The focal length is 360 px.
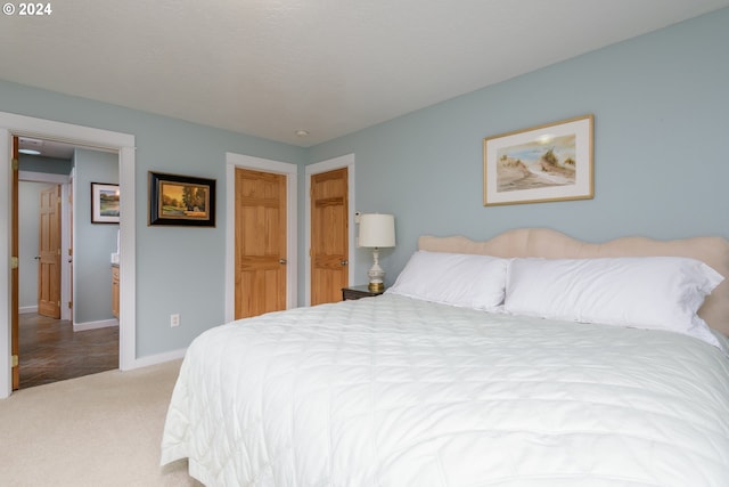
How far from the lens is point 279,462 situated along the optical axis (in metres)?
1.05

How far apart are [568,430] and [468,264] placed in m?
1.76

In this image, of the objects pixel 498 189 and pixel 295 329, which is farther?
pixel 498 189

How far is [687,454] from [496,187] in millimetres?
2316

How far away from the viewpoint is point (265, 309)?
14.2 ft

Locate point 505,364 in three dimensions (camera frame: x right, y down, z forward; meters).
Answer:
(0.45, 0.39, 1.14)

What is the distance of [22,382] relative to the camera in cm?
299

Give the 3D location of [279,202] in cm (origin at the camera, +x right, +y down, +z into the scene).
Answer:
(-107, -51, 446)

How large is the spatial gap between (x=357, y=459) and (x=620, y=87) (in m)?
2.58

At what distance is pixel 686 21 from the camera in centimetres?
199

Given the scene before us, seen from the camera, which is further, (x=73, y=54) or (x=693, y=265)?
(x=73, y=54)

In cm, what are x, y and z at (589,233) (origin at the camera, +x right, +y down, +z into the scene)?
(147, -7, 232)

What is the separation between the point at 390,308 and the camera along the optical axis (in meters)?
2.19

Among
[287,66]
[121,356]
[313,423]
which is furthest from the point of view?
[121,356]

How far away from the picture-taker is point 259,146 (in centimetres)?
421

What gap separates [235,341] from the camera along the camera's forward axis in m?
1.50

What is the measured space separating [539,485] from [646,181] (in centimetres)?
217

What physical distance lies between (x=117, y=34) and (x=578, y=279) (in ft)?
9.77

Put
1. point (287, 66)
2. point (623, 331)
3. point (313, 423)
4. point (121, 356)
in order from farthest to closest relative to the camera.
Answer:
1. point (121, 356)
2. point (287, 66)
3. point (623, 331)
4. point (313, 423)

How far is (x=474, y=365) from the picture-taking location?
114cm

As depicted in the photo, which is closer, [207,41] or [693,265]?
[693,265]

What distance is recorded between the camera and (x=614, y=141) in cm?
223

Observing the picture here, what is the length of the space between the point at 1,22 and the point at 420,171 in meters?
2.97
